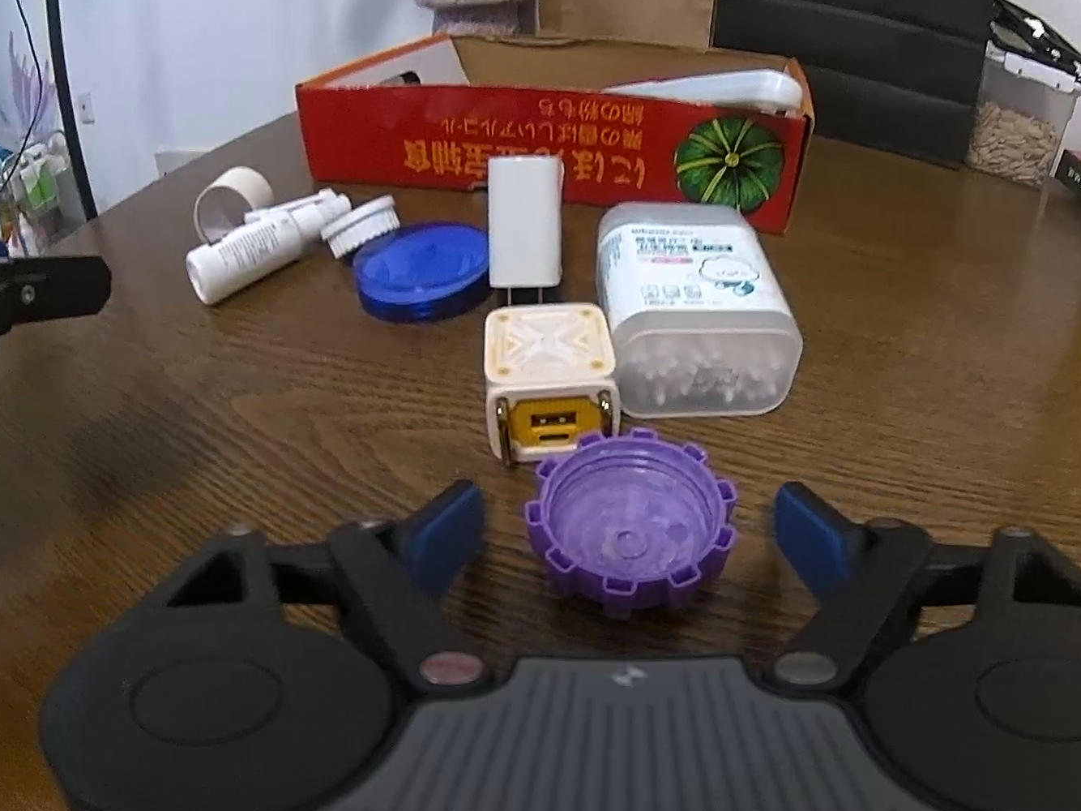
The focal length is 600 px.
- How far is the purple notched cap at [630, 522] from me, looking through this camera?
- Around 14.2 centimetres.
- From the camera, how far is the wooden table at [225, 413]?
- It's about 19.1 centimetres away.
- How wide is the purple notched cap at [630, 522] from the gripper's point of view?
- I'd estimate 4.8 centimetres.
